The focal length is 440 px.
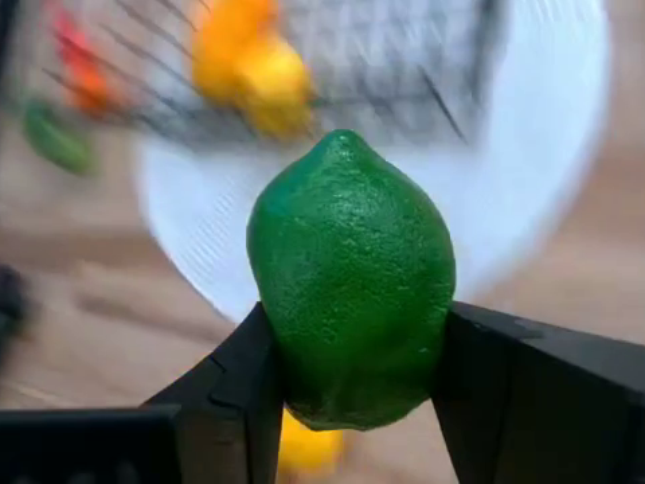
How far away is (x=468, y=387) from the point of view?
75 millimetres

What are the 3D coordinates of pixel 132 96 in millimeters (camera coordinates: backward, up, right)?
(-454, 155, -202)

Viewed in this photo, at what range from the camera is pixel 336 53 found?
34.5cm

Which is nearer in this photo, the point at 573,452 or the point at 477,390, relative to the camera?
the point at 573,452

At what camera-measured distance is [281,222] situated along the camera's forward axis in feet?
0.28

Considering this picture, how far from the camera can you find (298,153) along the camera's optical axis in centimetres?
34.4

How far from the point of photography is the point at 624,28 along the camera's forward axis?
265mm

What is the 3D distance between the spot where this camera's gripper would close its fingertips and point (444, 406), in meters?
0.03

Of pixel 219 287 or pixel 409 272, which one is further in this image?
pixel 219 287

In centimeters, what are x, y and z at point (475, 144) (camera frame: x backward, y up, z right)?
(-28.7, 6.3, 9.9)

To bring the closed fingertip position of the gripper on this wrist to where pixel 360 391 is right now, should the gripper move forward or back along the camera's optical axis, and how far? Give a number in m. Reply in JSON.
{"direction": "back", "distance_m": 0.024}

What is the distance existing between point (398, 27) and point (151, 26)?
0.952 ft

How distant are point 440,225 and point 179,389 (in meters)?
0.06

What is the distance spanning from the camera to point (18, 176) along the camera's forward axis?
1.696 ft

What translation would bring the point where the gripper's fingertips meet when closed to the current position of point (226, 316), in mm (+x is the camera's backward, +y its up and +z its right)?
(-233, -40, -83)

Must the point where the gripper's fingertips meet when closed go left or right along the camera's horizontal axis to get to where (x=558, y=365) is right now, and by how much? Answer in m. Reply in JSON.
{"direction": "right", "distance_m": 0.023}

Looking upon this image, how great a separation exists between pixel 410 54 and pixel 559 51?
0.10 m

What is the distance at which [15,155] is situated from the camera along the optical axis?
530mm

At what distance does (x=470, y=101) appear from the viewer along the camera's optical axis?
293mm

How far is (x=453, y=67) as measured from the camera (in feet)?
0.99

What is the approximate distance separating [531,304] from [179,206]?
291 mm

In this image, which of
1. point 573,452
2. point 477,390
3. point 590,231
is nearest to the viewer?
point 573,452

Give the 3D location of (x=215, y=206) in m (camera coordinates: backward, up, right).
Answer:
(-0.370, 0.030, -0.091)

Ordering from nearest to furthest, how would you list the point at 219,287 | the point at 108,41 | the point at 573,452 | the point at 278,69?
the point at 573,452, the point at 278,69, the point at 219,287, the point at 108,41

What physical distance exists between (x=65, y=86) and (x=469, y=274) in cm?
51.4

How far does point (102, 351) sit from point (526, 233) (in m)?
0.37
